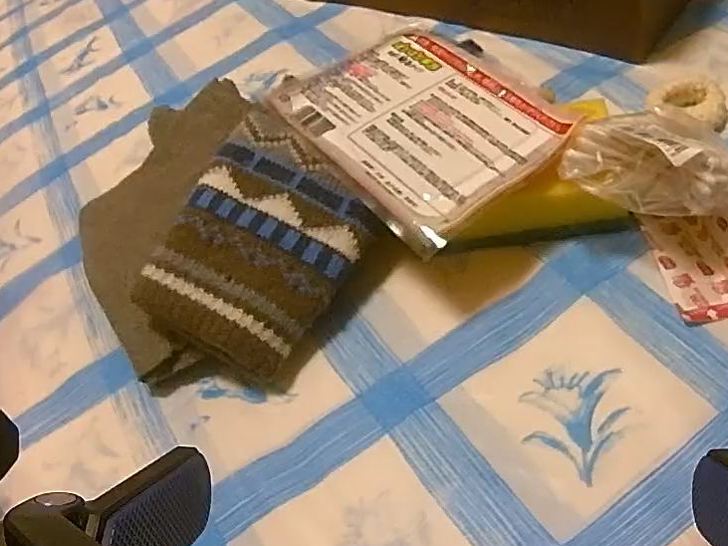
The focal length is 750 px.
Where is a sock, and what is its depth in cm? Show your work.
Position in the image: (273, 228)
Endpoints: (191, 345), (322, 156)
Size in pixels = √((322 − 191)² + (345 − 156)²) = 230 px
Actual size ≈ 11.3 cm
Distance = focal length × actual size ÷ size in pixels = 750 × 11.3 ÷ 230 = 36.8 cm
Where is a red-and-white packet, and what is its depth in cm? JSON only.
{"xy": [710, 264], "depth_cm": 34.4}
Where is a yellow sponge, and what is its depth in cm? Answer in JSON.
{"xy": [544, 205], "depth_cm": 35.6}
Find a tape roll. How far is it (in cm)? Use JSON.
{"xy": [699, 98], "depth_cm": 41.3}
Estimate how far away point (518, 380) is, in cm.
32.5
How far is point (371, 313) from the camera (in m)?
0.367
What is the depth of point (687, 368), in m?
0.310
